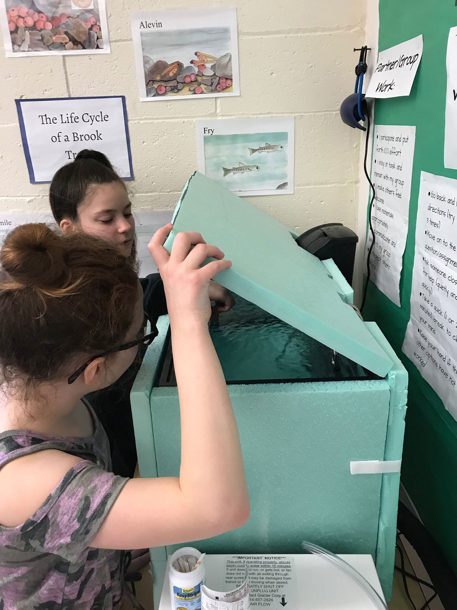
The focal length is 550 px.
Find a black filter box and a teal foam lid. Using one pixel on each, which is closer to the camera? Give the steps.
Black filter box: at (332, 246), depth ≈ 129.3 cm
Teal foam lid: at (274, 271), depth ≈ 89.6 cm
Compare the depths: 89.6 < 129.3
Closer to the camera: teal foam lid
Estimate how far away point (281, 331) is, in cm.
111.0
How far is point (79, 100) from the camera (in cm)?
138.9
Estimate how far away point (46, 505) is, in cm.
79.1
